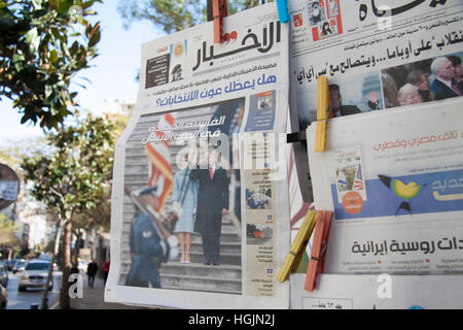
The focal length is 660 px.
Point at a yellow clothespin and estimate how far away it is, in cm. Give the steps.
Location: (322, 113)
Edges: (320, 152), (323, 75)
Span in pixels = √((323 - 320)² + (152 - 75)²) = 77 px
Physical span ≈ 7.2 cm
Distance from the camera = focal length · physical span / span in pixels = 660 · 7.2 / 77 = 61.7 cm
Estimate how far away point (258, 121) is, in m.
0.663
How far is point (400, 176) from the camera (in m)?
0.578
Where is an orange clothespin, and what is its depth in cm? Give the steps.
Location: (318, 249)
Edges: (310, 291), (326, 210)
Span in pixels = √((326 - 310)² + (291 - 210)²) = 83 px
Physical span ≈ 7.4 cm
Distance from the camera = focal length · physical span / span in pixels = 660 · 7.4 / 83 = 58.8 cm
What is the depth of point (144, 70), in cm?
79.2
